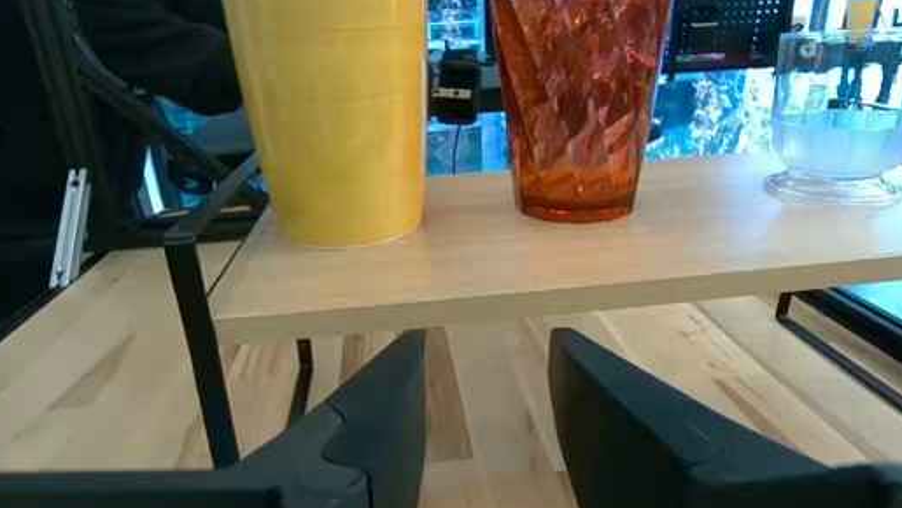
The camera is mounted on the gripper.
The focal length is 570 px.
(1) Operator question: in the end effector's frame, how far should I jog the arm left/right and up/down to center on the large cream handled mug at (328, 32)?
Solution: Go 0.056 metres left and 0.059 metres up.
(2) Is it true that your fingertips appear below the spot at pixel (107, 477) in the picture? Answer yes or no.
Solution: No.
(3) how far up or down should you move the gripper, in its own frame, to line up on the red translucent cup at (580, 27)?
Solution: Go 0.062 metres up.
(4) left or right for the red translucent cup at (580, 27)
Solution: Confirmed: right.
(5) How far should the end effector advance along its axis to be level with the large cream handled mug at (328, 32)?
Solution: Around 0.150 metres forward.
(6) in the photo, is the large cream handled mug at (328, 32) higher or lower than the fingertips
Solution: The large cream handled mug at (328, 32) is higher in the photo.
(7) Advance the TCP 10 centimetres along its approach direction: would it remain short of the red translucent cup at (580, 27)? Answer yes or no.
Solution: yes
